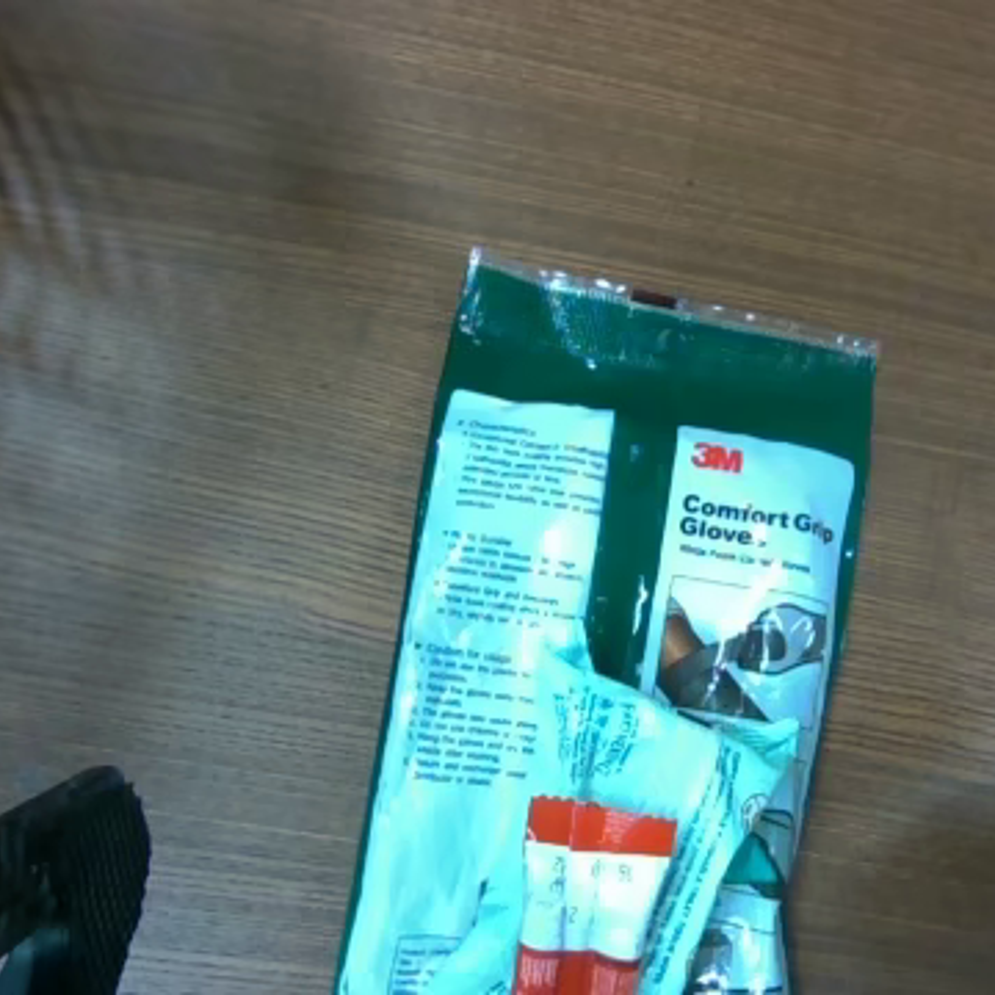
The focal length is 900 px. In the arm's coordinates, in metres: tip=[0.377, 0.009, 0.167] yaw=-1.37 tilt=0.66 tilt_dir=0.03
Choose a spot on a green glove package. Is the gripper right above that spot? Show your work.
Green glove package: at (631, 565)
Going straight down, the gripper lands at: (543, 733)
Error right in the image ≈ 0.027 m
Error up in the image ≈ 0.047 m
Image right, in the arm's axes = (cos(yaw), sin(yaw)) = (cos(-1.37), sin(-1.37)) = (0.199, -0.980)
Image up, in the arm's axes = (-sin(yaw), cos(yaw)) = (0.980, 0.199)
Move = error right × image right + error up × image up = 0.027 × (0.199, -0.980) + 0.047 × (0.980, 0.199) = (0.051, -0.017) m
New position = tip + move = (0.377, 0.009) + (0.051, -0.017) = (0.428, -0.008) m
Length of the move = √(0.051² + (-0.017)²) = 0.054 m
Lined up (within 0.02 m)? 0.054 ≥ 0.02, so no
